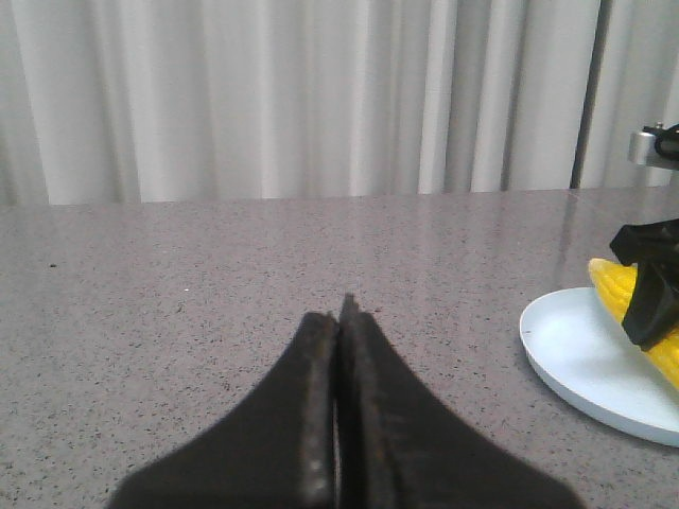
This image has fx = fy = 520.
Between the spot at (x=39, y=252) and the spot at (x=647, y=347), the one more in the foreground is the spot at (x=647, y=347).
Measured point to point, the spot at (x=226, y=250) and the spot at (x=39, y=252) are 21 centimetres apart.
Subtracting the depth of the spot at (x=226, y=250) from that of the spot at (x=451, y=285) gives -8 centimetres.
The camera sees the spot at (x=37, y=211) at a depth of 72 centimetres.
